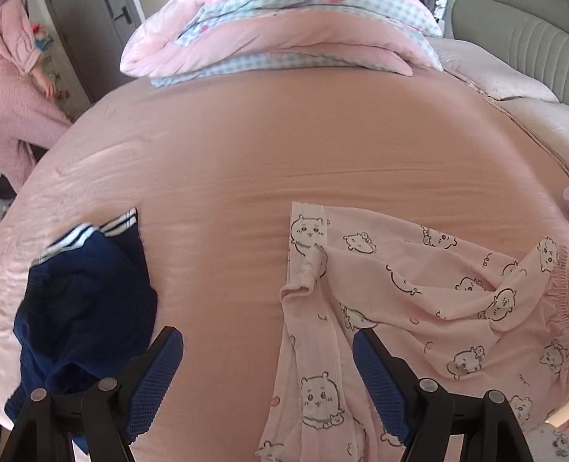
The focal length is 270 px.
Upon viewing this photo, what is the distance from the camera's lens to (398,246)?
0.241 m

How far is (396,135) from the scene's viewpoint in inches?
15.75

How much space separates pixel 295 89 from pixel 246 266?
487 mm

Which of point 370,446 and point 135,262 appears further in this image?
point 135,262

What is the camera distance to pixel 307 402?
16.0 cm

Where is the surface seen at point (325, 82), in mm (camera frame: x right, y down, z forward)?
(106, -374, 587)

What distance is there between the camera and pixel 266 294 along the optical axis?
0.242 m

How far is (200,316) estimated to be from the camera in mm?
234

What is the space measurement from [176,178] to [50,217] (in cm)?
32.6

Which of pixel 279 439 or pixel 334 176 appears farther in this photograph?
pixel 334 176

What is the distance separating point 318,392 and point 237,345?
0.084 m

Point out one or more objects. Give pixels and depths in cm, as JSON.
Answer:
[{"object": "pink bed sheet", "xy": [253, 171], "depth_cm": 37.0}, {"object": "pink printed pyjama trousers", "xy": [412, 321], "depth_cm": 18.6}, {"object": "navy striped garment", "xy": [85, 304], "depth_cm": 24.7}]

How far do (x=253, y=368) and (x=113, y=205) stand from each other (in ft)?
1.147

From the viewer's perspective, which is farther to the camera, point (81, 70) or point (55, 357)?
point (81, 70)

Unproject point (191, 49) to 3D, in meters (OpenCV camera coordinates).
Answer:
(-0.249, -0.529, 0.595)

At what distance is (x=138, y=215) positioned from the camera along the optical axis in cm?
34.4

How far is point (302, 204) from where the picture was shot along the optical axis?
11.07 inches

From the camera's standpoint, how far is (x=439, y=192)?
0.306 metres
